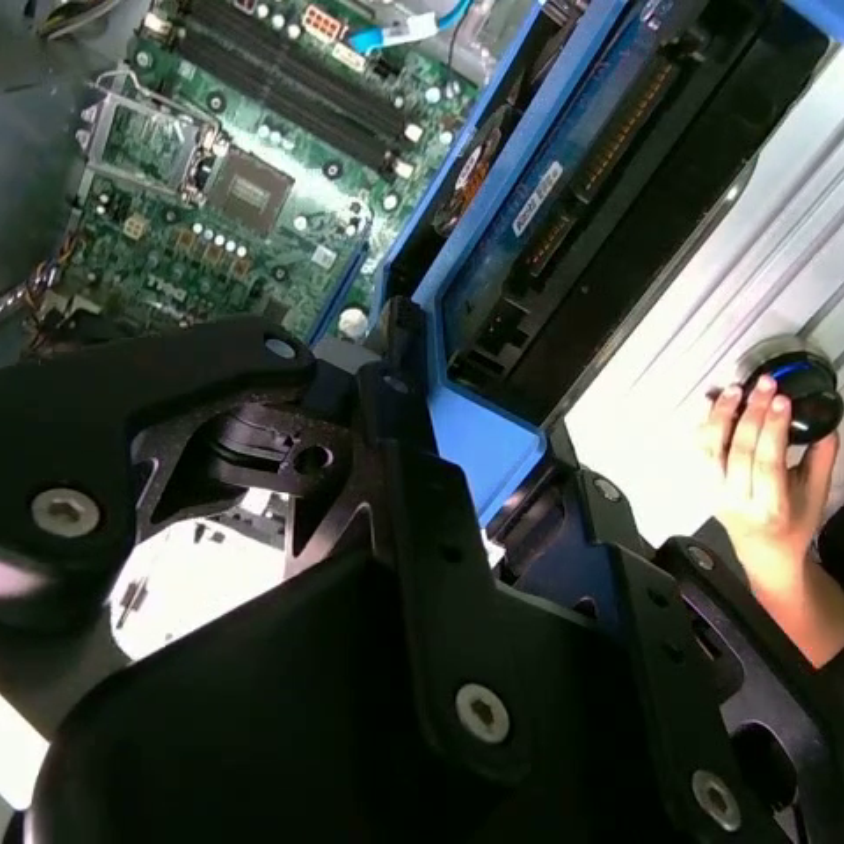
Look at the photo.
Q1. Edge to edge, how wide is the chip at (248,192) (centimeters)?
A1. 4.2 cm

